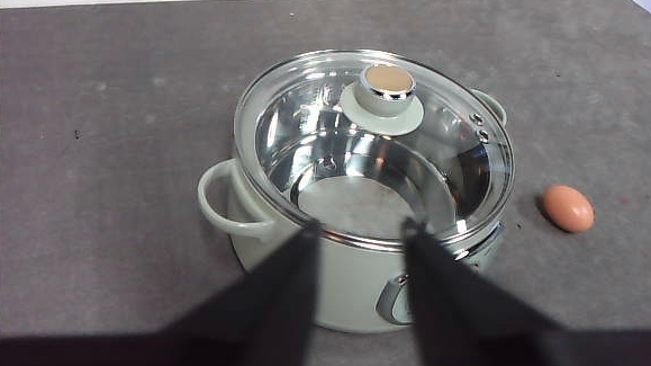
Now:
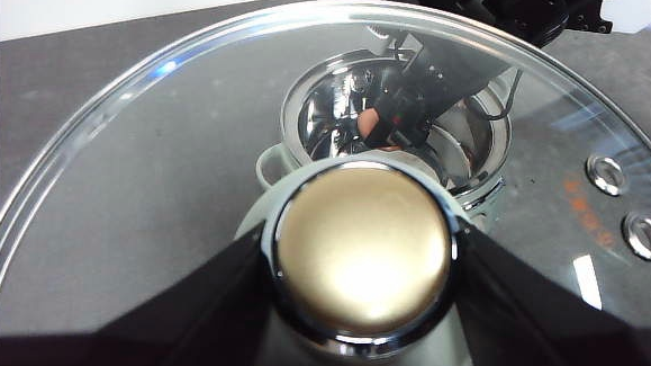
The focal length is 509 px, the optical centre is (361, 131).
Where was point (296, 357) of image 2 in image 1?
moved
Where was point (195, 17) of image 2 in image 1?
[141, 9]
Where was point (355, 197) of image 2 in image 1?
moved
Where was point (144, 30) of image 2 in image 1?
[78, 18]
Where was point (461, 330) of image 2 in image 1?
on the gripper
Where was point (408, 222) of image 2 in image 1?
moved
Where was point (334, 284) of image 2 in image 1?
moved
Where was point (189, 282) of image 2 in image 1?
on the gripper
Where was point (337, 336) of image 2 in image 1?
moved
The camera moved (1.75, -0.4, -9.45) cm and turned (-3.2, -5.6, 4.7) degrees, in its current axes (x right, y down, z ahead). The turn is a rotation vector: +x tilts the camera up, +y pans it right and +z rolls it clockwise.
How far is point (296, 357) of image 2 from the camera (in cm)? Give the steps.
Same point in image 1: it moved, so can't triangulate
Estimated depth: about 11.4 cm
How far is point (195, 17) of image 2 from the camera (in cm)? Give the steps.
Same point in image 1: (141, 9)
Lens distortion: small
With the camera's turn undone = (141, 9) rotated by (3.2, 5.6, -4.7) degrees = (185, 0)
Parallax in y = 0 - 17 = -17 px
Pixels from centre = 0 - 131 = -131 px
Depth = (focal length * move down - pixels from centre * move ahead) / parallax = (509 * (-0.4) - (-131) * (-9.45)) / (-17) = (-203.6 - 1237.95) / (-17) = -1441.55 / (-17) = 84.8 cm
